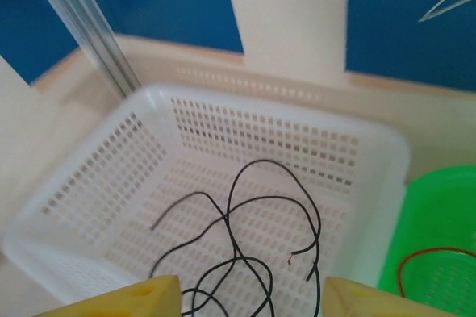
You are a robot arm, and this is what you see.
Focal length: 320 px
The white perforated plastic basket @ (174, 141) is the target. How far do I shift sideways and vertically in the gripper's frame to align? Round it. left: 11 centimetres, down: 9 centimetres
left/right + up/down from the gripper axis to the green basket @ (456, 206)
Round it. right: 18 centimetres, down: 7 centimetres
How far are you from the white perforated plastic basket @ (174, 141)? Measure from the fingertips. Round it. 39 centimetres
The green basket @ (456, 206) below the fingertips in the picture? no
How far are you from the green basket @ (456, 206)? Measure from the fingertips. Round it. 25 centimetres
